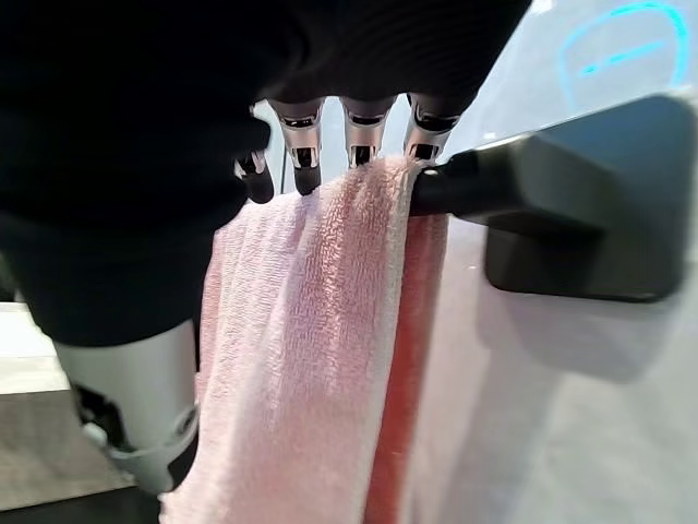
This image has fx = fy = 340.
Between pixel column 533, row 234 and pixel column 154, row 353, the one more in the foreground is pixel column 154, row 353.
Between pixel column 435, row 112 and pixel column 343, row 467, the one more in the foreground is pixel column 435, row 112.
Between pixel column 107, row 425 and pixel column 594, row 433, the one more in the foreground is pixel column 107, row 425.
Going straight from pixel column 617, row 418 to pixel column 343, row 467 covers eleven centimetres.
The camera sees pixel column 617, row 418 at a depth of fourteen centimetres.
